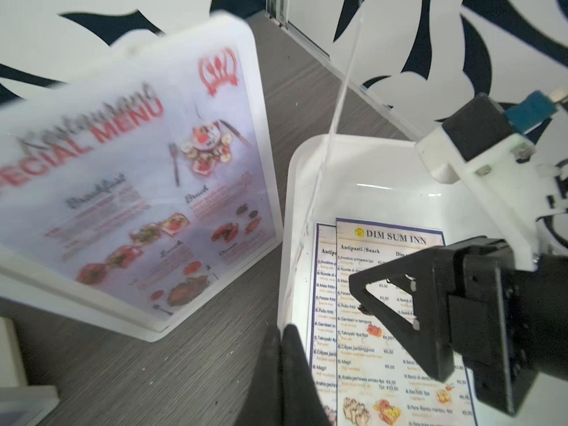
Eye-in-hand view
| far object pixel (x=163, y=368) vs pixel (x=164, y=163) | pixel (x=163, y=368) |
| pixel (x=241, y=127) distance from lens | 14.2 cm |
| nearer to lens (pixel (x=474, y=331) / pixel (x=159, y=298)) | pixel (x=474, y=331) |
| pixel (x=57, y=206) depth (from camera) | 10.7 cm |
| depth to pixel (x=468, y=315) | 11.6 cm |
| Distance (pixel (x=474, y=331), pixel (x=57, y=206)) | 20.1 cm |
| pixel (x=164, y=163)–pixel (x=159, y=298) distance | 12.6 cm |
